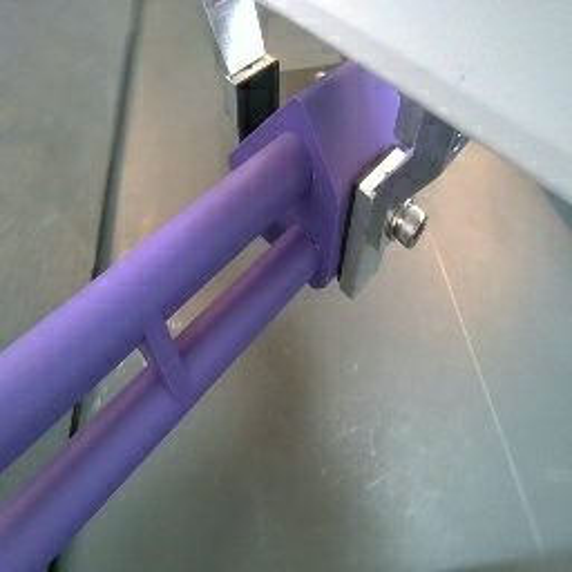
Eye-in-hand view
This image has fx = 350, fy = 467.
Input: Is the surface at x=287, y=275 further away from the camera than the surface at x=535, y=494? (yes/no)
Output: No
Input: Are the camera and the surface at x=184, y=519 separated by more than 10cm? (yes/no)
Output: Yes
Input: Could you tell me how far apart the surface at x=108, y=56 and the surface at x=186, y=515 really are (cm)? Reply in plain English.
Output: Around 32.7cm.
Input: What is the depth value of the surface at x=425, y=515 (cm)? Reply in plain English.
Output: Close to 18.6cm.
